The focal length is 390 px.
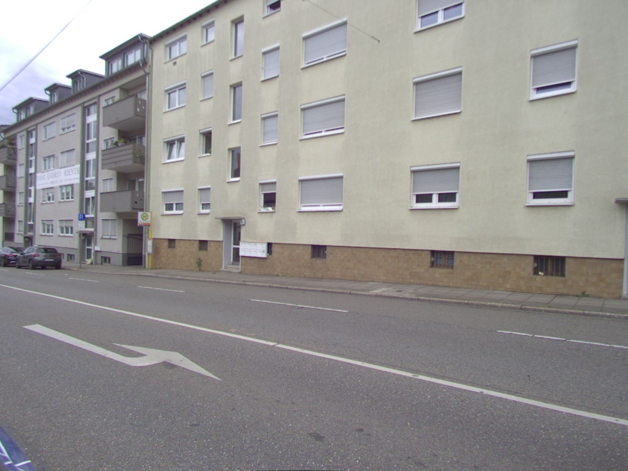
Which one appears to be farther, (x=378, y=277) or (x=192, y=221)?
(x=192, y=221)

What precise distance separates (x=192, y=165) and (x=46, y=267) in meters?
12.5

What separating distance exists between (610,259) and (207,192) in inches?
655

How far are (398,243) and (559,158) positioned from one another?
16.8 ft

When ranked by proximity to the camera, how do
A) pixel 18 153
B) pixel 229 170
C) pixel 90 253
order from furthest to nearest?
pixel 18 153 → pixel 90 253 → pixel 229 170

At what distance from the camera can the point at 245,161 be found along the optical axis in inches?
718

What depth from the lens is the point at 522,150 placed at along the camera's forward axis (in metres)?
11.3

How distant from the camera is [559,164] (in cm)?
1081

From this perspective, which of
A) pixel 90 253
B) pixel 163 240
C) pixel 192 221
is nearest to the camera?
pixel 192 221

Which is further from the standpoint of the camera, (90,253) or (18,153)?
(18,153)

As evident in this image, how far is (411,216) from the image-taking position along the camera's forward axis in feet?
43.4

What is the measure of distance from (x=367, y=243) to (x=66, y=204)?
90.7ft

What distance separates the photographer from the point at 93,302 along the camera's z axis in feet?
31.5

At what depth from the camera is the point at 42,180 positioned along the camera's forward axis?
34.4 m

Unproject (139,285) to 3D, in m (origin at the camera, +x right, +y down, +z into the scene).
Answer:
(-6.59, 1.83, 14.57)

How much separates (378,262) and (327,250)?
2.26 m

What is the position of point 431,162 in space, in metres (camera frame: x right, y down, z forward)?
(3.80, -2.30, 12.85)

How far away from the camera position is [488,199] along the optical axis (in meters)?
11.8

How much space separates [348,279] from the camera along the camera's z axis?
1469 centimetres

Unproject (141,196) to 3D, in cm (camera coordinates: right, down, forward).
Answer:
(-1046, -228, 2348)

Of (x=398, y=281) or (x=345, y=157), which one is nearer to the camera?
(x=398, y=281)

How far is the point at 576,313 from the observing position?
8580mm

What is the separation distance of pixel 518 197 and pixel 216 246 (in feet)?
44.2
